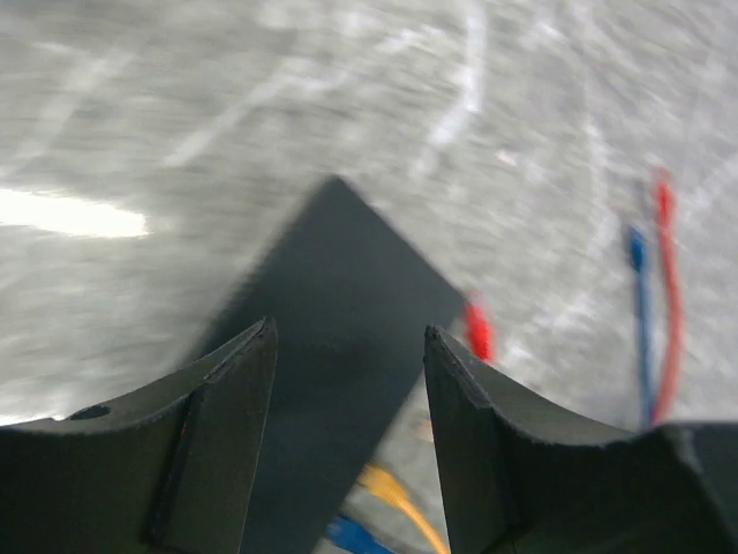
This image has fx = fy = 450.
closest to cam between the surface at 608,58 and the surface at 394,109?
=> Looks like the surface at 394,109.
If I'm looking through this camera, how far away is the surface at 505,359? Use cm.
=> It's about 28.9 cm away.
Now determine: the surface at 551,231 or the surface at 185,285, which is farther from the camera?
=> The surface at 551,231, it's more distant.
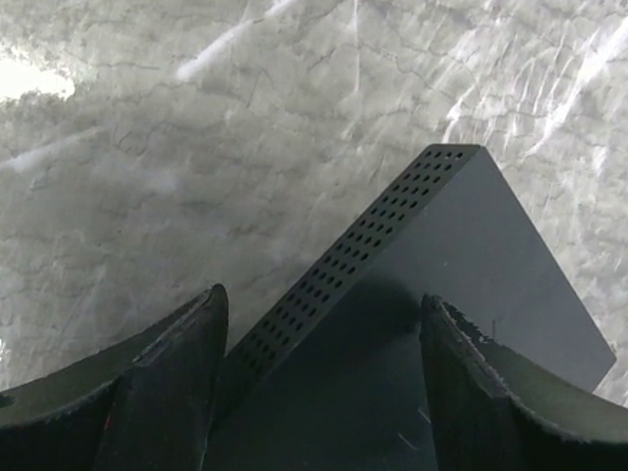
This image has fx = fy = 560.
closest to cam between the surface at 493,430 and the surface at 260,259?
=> Looks like the surface at 493,430.
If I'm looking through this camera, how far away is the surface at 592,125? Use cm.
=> It's about 20.4 cm away.
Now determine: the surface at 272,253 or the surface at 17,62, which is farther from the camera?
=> The surface at 272,253, it's more distant.
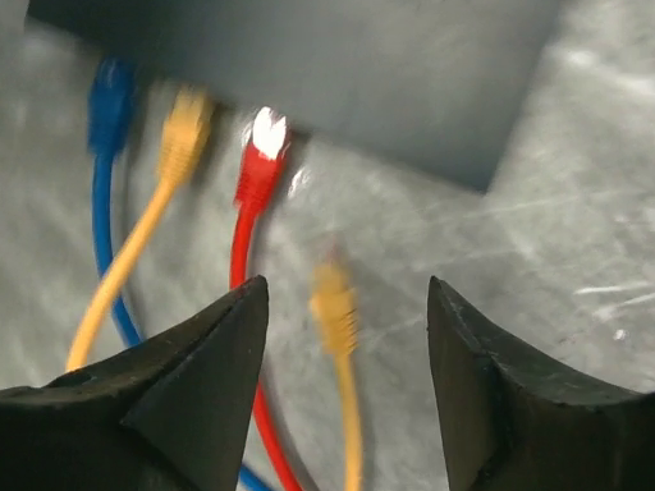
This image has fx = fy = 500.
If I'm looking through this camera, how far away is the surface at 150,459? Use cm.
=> It's about 7.3 cm away.
